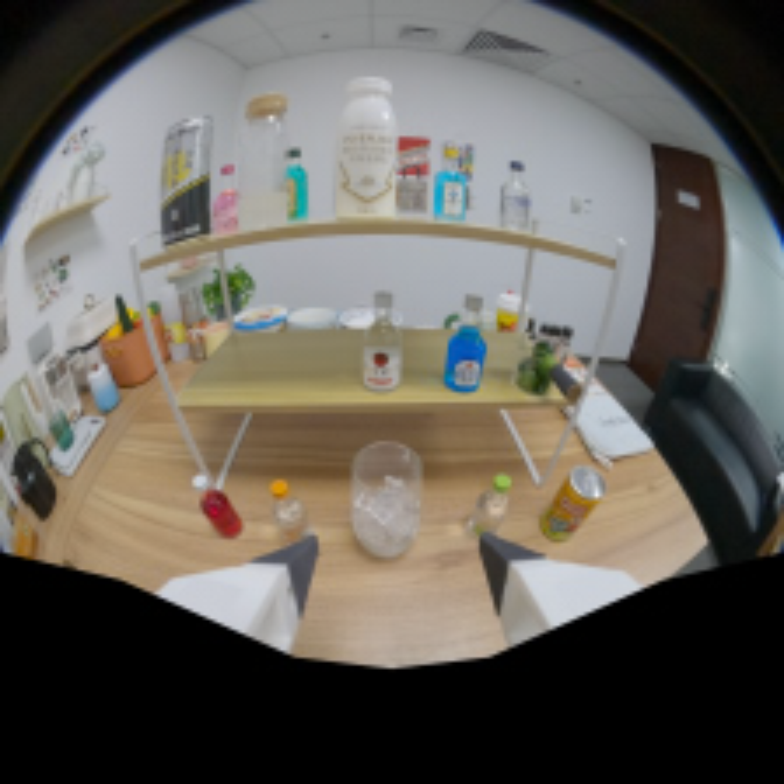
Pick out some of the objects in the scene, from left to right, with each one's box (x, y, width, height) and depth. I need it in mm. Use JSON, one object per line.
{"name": "two-tier wooden shelf", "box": [130, 220, 496, 260], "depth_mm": 352}
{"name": "red liquid bottle", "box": [192, 476, 50, 60], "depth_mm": 289}
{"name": "clear bottle orange cap", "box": [270, 480, 20, 17], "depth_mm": 279}
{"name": "blue liquor bottle", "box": [287, 147, 21, 73], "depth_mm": 273}
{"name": "glass with ice", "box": [354, 441, 70, 115], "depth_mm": 312}
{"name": "white bottle", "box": [364, 290, 38, 102], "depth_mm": 283}
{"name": "blue liquor bottle", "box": [434, 144, 32, 76], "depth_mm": 283}
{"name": "blue liquor bottle", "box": [444, 294, 42, 98], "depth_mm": 291}
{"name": "clear liquor bottle", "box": [466, 472, 45, 64], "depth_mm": 297}
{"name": "clear bottle green cap", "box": [494, 472, 17, 22], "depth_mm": 288}
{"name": "white bottle", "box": [500, 161, 32, 70], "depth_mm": 293}
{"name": "yellow soda can", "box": [539, 466, 67, 76], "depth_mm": 281}

